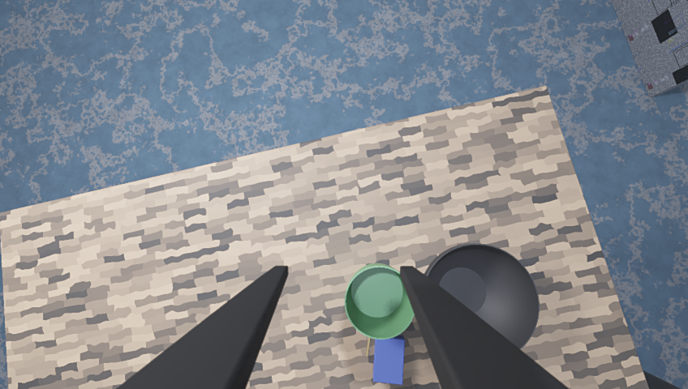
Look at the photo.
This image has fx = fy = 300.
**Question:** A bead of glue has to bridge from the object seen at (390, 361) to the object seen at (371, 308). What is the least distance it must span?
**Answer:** Approx. 1.8cm

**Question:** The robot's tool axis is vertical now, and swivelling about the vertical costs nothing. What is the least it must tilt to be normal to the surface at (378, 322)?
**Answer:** Approx. 85 degrees

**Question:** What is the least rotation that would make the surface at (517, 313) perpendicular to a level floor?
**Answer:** Approx. 24 degrees

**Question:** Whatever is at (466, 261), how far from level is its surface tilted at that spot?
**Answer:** Approx. 38 degrees

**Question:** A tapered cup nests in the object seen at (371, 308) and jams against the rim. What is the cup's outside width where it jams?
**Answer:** Approx. 7.2cm

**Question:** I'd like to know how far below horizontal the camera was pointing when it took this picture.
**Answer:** Approx. 82 degrees

